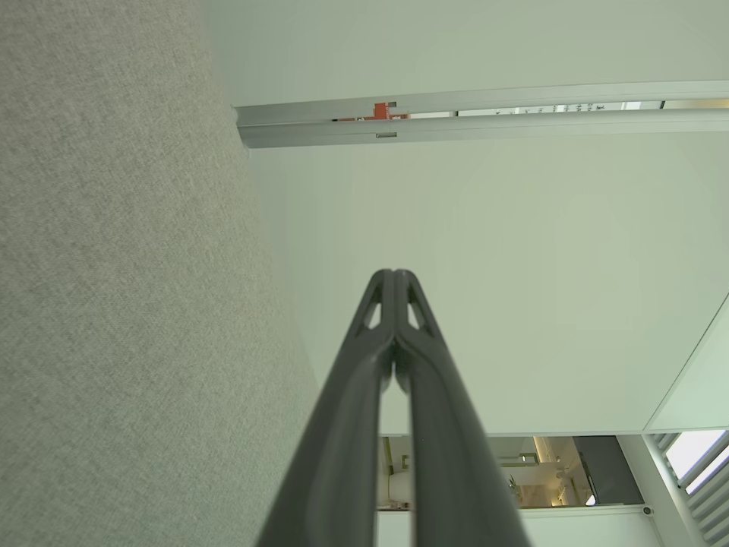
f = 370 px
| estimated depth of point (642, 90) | 49.8 centimeters. |
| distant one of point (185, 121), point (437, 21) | Point (437, 21). |
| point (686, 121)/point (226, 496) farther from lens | Point (686, 121). |
